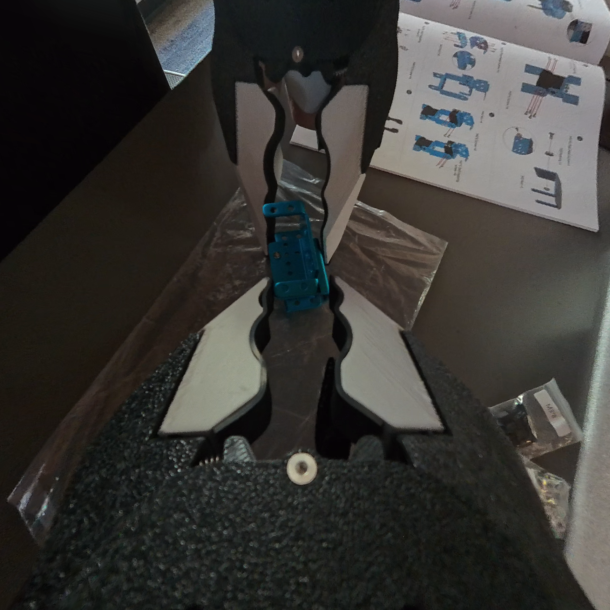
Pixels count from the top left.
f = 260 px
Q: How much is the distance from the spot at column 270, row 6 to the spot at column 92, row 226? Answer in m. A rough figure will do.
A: Approx. 0.19 m
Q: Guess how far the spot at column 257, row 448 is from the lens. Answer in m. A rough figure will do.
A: Approx. 0.17 m
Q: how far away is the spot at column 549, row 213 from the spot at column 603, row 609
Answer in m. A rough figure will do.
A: Approx. 0.28 m
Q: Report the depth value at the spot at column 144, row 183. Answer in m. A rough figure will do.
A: Approx. 0.21 m
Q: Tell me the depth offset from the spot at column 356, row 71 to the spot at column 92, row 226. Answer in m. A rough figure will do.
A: Approx. 0.07 m
